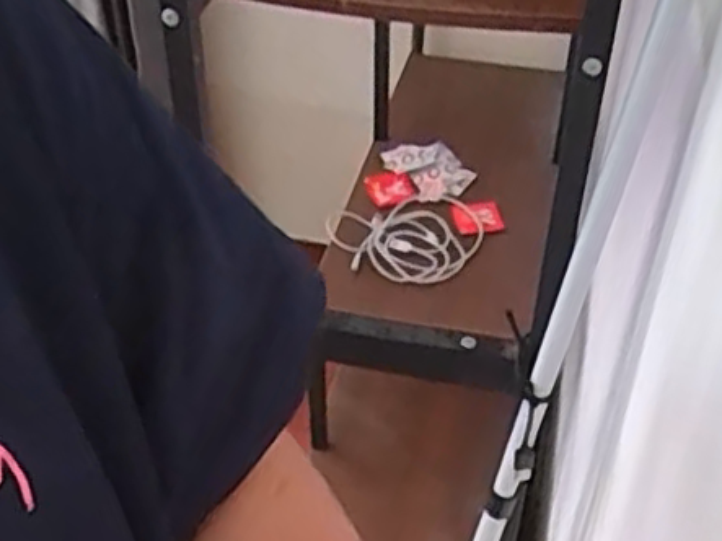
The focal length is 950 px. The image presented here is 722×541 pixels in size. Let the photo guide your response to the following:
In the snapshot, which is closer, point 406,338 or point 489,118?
point 406,338

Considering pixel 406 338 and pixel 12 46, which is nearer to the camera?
pixel 12 46

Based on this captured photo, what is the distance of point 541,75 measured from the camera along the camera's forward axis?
1523 millimetres

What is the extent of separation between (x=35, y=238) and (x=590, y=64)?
406 millimetres

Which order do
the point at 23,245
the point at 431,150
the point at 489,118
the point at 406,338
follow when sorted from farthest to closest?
the point at 489,118 → the point at 431,150 → the point at 406,338 → the point at 23,245

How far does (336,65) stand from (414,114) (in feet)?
0.541

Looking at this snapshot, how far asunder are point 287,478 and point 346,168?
1.408 meters

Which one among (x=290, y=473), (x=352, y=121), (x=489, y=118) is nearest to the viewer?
(x=290, y=473)

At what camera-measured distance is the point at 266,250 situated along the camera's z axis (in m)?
0.407

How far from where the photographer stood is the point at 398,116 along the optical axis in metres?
1.739

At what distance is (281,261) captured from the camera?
41.6 centimetres

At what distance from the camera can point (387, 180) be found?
4.489 feet

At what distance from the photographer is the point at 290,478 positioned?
40.8 cm

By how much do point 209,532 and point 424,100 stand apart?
1398mm

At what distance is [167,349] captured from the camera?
32.4 cm

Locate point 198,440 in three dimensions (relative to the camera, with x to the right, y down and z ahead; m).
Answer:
(-0.059, 0.061, 0.345)

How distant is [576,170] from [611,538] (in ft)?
1.092

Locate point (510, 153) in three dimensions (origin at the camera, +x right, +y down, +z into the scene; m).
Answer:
(0.233, -0.181, 1.472)

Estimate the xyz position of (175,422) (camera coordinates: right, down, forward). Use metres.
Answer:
(-0.064, 0.052, 0.329)

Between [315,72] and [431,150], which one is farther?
[315,72]

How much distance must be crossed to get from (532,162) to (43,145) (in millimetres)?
1231

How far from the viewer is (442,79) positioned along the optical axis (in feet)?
5.505

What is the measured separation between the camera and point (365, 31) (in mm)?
1612
